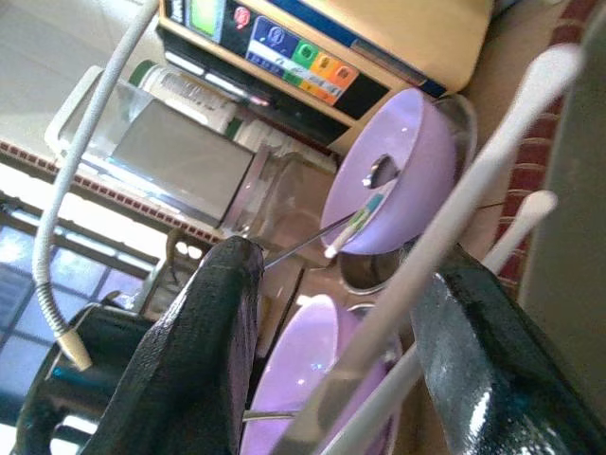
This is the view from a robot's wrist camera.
the spot at pixel <228, 348>/the spot at pixel <471, 55> closer to camera: the spot at pixel <228, 348>
camera depth of the spot at pixel <347, 77>: 34.3 cm
3D dist the spot at pixel <380, 184> to the spot at pixel <241, 87>: 21.0 cm
estimated depth of the spot at pixel <241, 87>: 44.0 cm
the spot at pixel <233, 409> z-depth: 6.1 cm
distance between the spot at pixel <471, 55> and the spot at pixel <514, 165>: 11.7 cm
the spot at pixel <514, 165> or the spot at pixel <380, 184> nearer camera: the spot at pixel <514, 165>
